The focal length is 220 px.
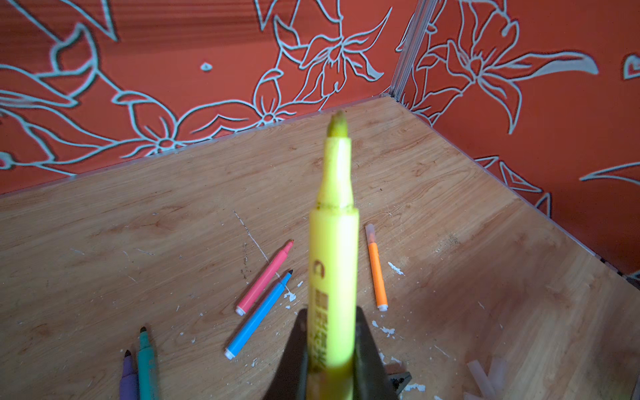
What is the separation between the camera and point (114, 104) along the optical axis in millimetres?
390

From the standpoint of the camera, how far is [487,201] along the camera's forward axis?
49.7 centimetres

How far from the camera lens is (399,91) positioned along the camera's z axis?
0.776 meters

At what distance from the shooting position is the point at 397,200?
46.7 centimetres

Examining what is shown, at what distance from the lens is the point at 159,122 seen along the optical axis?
44.8cm

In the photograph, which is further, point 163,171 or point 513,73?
point 513,73

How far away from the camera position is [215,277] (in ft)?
1.084

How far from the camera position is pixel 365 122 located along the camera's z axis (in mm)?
621

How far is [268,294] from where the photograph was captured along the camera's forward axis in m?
0.314

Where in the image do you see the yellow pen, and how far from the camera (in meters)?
(334, 259), 0.064 meters

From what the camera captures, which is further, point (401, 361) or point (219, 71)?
point (219, 71)

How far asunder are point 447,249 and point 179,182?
513 mm

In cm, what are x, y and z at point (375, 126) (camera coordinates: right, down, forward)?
(13.9, -16.9, 61.8)

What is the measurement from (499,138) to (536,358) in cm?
46.7

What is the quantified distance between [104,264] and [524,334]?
625mm

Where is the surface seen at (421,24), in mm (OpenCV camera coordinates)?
(274, -446, 639)

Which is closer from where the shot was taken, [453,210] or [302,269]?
[302,269]

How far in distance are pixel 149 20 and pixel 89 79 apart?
0.425 ft
